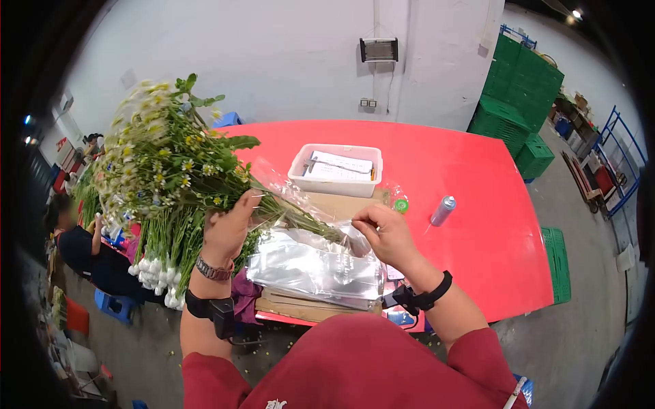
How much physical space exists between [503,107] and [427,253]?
6.822 feet

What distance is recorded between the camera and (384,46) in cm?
145.0

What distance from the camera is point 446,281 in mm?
326

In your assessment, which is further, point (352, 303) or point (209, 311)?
point (352, 303)

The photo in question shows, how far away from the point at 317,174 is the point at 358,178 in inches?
7.76

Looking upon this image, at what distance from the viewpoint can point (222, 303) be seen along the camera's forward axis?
0.24m

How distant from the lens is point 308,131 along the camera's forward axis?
1.90 meters

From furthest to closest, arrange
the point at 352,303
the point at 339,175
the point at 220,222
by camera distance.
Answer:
the point at 339,175 > the point at 352,303 > the point at 220,222

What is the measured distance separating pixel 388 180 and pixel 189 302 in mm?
949

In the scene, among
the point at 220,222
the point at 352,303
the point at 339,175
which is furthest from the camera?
the point at 339,175

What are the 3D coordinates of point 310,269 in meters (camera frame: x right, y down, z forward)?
(-0.085, 0.201, 0.744)

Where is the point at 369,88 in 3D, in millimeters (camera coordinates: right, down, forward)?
(375, -1321, 1911)

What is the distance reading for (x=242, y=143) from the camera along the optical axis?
0.803ft

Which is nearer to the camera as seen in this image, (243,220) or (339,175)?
(243,220)

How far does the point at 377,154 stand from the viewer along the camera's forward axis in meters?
0.98

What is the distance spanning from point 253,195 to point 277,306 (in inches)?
24.32

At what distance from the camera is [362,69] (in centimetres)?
170.9

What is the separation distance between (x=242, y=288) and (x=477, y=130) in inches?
97.53

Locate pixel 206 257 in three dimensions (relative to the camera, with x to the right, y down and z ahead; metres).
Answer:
(-0.175, 0.060, 0.246)

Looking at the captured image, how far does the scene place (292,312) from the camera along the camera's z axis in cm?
72.1

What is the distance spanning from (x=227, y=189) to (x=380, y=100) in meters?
2.24

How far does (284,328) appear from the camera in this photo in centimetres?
138.3
